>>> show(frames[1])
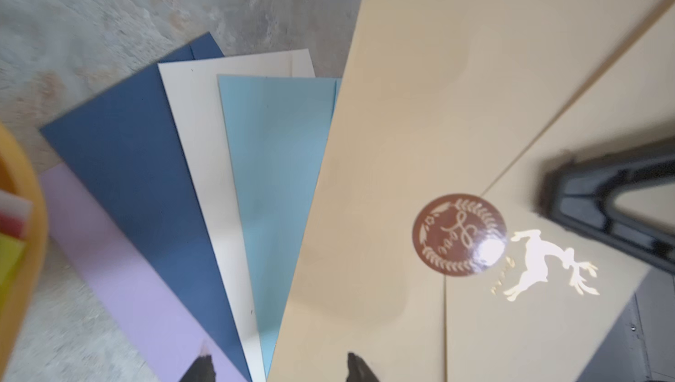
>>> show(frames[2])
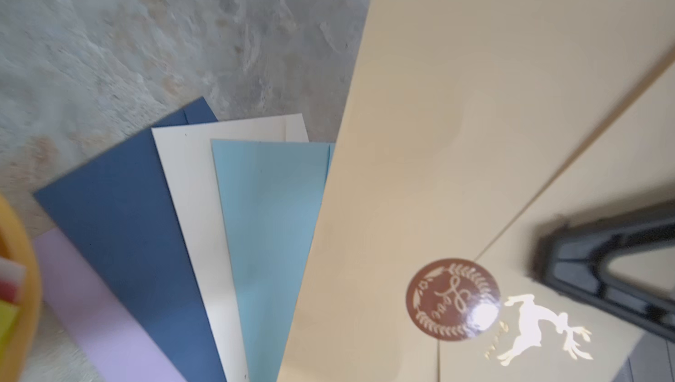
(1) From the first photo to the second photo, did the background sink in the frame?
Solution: yes
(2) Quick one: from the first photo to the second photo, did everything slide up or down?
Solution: down
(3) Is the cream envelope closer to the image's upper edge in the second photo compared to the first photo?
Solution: no
